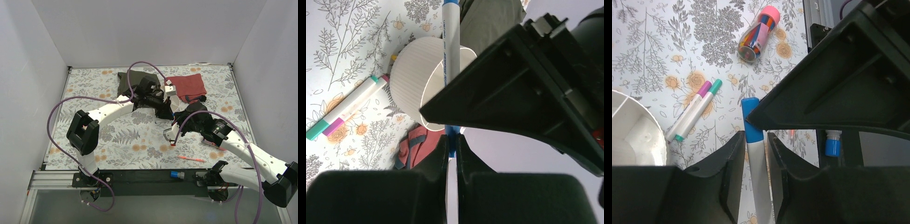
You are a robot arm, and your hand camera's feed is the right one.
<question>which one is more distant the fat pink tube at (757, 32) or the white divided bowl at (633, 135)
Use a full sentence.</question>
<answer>Depth comparison of the fat pink tube at (757, 32) and the white divided bowl at (633, 135): the farther is the fat pink tube.</answer>
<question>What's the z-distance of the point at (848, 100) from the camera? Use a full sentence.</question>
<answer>Looking through the camera, the point at (848, 100) is about 0.105 meters away.</answer>
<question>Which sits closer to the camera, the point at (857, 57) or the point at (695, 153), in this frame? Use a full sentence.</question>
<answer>Between the point at (857, 57) and the point at (695, 153), the lens is nearest to the point at (857, 57).</answer>
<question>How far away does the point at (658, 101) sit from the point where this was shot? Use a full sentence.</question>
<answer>Measured from the camera, the point at (658, 101) is 0.285 meters away.</answer>
